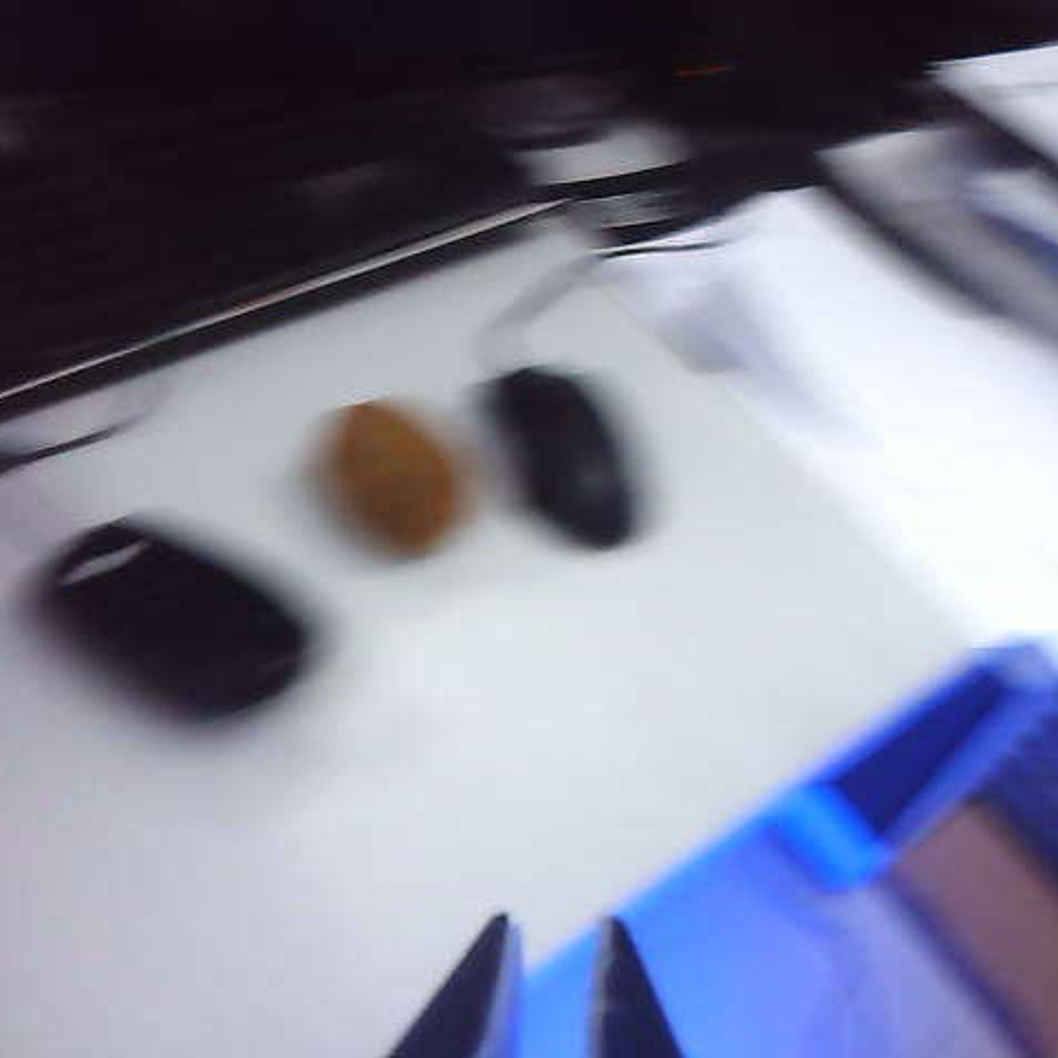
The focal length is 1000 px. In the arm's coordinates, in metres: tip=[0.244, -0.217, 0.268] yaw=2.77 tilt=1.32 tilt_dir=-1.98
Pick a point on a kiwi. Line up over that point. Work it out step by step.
Kiwi: pixel (389, 474)
Where the gripper would land: below the image
Offset right in the image ≈ -0.070 m
Offset up in the image ≈ 0.268 m
Image right, in the arm's axes = (cos(yaw), sin(yaw)) = (cos(2.77), sin(2.77)) = (-0.932, 0.363)
Image up, in the arm's axes = (-sin(yaw), cos(yaw)) = (-0.363, -0.932)
Move = offset right · image right + offset up · image up = -0.070 · (-0.932, 0.363) + 0.268 · (-0.363, -0.932) = (-0.032, -0.275) m
Target = tip + move = (0.244, -0.217) + (-0.032, -0.275) = (0.212, -0.492) m
Distance to move = √((-0.032)² + (-0.275)²) = 0.277 m
Lined up before moving (within 0.02 m)? 0.277 ≥ 0.02, so no
